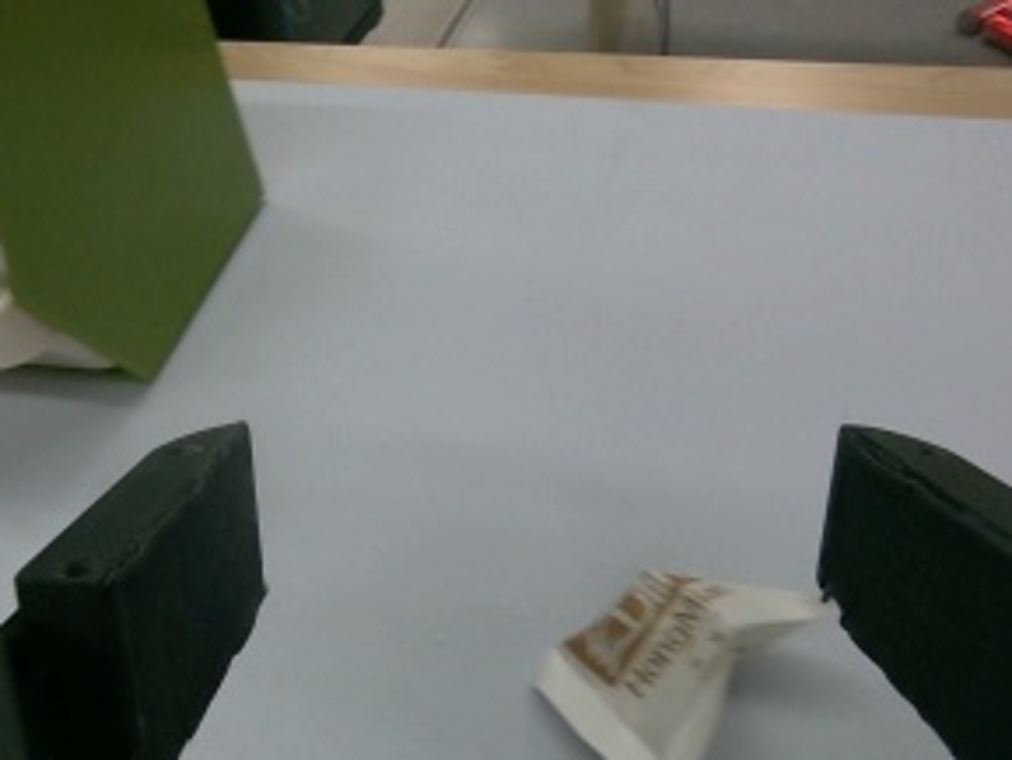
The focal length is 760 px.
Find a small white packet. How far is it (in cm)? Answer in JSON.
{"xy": [663, 674], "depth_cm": 17.9}
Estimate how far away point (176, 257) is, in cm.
28.2
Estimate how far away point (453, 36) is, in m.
2.005
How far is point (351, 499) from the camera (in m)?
0.238
